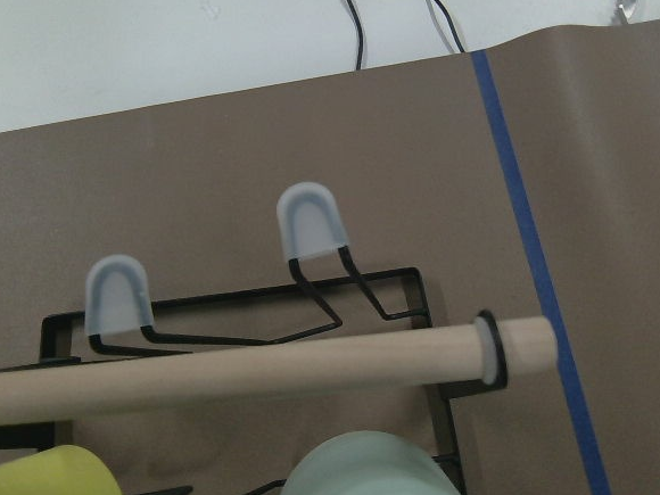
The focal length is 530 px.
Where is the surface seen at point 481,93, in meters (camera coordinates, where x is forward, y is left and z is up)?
(0.357, -0.103, 0.105)

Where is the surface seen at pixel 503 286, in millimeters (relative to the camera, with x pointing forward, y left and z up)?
(318, -105, -23)

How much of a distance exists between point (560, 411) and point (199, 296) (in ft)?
0.73

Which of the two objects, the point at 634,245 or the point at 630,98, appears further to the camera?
the point at 630,98

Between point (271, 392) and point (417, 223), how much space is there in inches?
8.53

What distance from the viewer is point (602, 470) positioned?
0.28 m

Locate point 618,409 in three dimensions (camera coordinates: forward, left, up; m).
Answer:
(0.291, -0.160, -0.090)

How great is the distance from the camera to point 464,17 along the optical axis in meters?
0.49

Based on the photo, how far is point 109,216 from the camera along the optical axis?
358mm

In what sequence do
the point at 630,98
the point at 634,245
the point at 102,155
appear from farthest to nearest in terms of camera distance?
the point at 102,155
the point at 630,98
the point at 634,245

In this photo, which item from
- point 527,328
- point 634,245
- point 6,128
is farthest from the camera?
point 6,128

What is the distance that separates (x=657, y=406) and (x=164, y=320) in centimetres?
29.2

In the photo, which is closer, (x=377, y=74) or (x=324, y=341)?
(x=324, y=341)

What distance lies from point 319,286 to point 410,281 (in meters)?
0.06

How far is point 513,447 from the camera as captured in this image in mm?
290

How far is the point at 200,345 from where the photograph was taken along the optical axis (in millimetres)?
326

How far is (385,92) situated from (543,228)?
139 mm

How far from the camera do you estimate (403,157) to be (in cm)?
34.9

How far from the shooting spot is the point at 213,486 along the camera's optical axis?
0.30 meters

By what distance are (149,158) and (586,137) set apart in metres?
0.29

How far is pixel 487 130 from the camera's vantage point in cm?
34.9

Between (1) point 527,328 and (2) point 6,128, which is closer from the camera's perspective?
(1) point 527,328

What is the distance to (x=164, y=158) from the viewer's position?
367 millimetres
